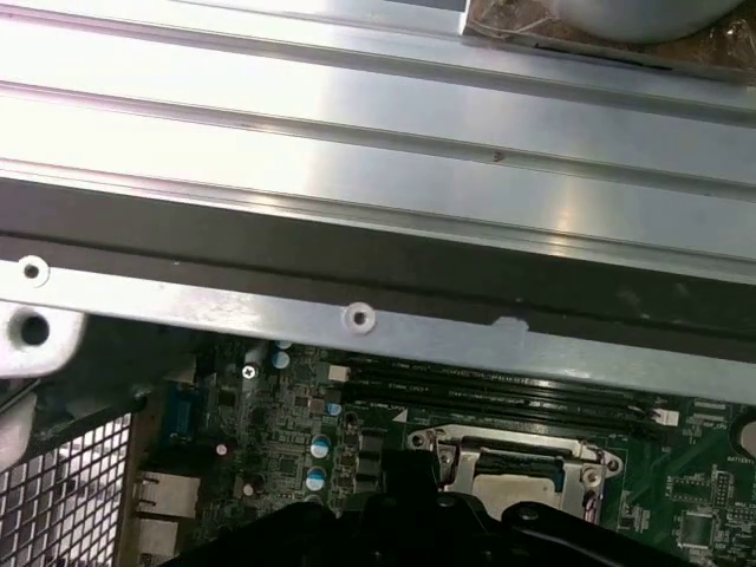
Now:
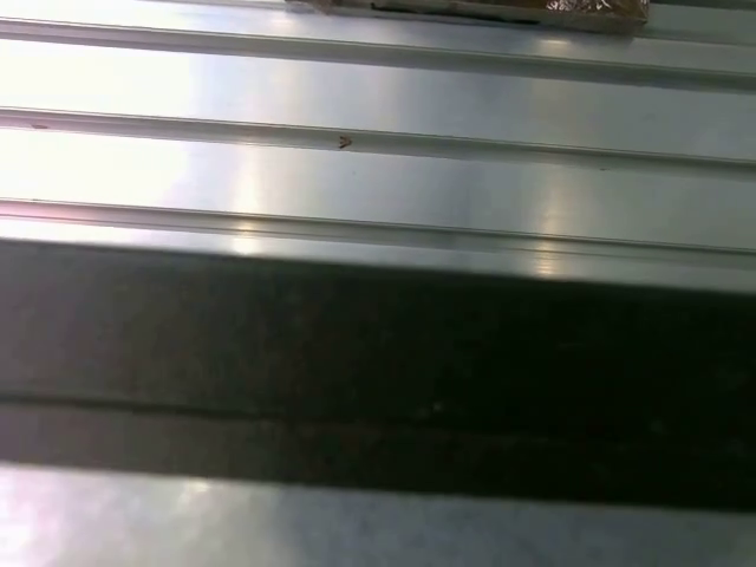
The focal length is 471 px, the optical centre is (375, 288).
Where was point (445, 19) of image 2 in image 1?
[591, 60]
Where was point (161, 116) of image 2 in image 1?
[354, 124]
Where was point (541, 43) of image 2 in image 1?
[670, 86]
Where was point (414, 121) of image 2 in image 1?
[559, 144]
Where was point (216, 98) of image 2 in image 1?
[399, 113]
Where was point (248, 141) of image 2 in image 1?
[423, 150]
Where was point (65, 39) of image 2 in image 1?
[278, 54]
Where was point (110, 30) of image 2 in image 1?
[314, 48]
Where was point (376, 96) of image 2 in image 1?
[529, 121]
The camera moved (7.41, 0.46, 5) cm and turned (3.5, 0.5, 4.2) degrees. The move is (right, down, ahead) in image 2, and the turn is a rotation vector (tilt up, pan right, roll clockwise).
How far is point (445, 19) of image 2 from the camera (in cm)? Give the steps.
Match in image 1: (591, 60)
Lens distortion: small
With the camera's turn undone = (591, 60) rotated by (-3.5, -0.5, -4.2) degrees = (564, 81)
Shift in x = 564 − 445 = 119 px
Pixels from centre = 564 − 375 = 189 px
Depth = (focal length × move right − pixels from centre × move ahead) / shift = (471 × 7.41 − 189 × 5) / 119 = (3490.11 − 945) / 119 = 2545.11 / 119 = 21.4 cm
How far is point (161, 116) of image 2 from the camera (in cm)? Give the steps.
Match in image 1: (354, 124)
Lens distortion: small
With the camera's turn undone = (354, 124) rotated by (-3.5, -0.5, -4.2) degrees = (340, 158)
Shift in x = 340 − 161 = 179 px
Pixels from centre = 340 − 375 = -35 px
Depth = (focal length × move right − pixels from centre × move ahead) / shift = (471 × 7.41 − (-35) × 5) / 179 = (3490.11 − (-175)) / 179 = 3665.11 / 179 = 20.5 cm
